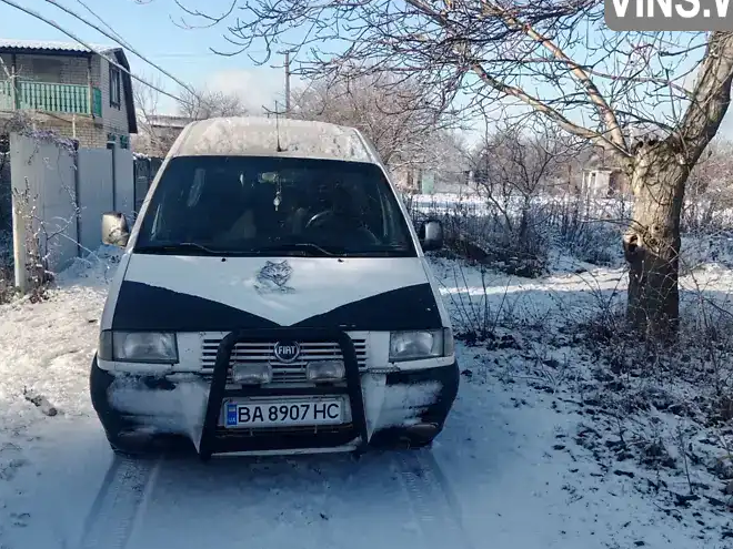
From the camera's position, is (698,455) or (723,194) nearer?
(698,455)

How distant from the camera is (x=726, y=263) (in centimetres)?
1361

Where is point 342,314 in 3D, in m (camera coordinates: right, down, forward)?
(-0.13, 0.22, 3.54)

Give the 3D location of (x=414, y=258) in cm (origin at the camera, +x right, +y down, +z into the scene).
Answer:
(32, -10, 429)

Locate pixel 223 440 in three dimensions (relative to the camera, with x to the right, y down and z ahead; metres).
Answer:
(-0.74, 0.87, 3.37)

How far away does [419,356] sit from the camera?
3.65 metres

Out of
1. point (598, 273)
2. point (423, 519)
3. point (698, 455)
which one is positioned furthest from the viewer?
point (598, 273)

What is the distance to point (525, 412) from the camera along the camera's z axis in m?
5.06

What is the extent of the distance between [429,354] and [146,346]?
1.54 metres

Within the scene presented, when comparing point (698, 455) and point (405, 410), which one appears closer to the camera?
point (405, 410)

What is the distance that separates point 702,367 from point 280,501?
13.9 feet

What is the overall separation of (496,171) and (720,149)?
4276mm

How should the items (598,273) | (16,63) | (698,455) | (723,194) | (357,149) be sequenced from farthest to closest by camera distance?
(16,63), (598,273), (723,194), (357,149), (698,455)

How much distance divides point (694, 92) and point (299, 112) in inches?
182

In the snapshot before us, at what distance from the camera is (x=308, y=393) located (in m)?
3.43

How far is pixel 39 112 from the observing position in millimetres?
26435

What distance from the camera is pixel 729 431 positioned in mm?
4669

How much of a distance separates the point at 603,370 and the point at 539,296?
13.2 ft

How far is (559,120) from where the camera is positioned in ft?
23.1

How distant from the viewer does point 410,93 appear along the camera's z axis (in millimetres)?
7583

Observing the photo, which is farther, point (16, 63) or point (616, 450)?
point (16, 63)

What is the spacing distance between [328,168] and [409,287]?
1.47 m

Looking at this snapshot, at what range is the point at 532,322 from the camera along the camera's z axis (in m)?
8.05
